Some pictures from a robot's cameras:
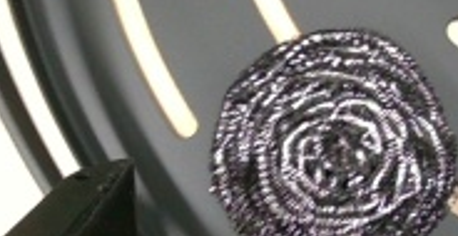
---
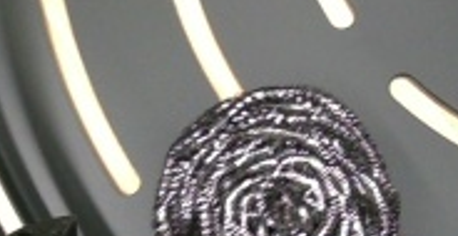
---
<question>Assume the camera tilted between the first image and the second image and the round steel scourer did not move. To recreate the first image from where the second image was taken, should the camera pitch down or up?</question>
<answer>down</answer>
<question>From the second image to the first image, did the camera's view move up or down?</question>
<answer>down</answer>
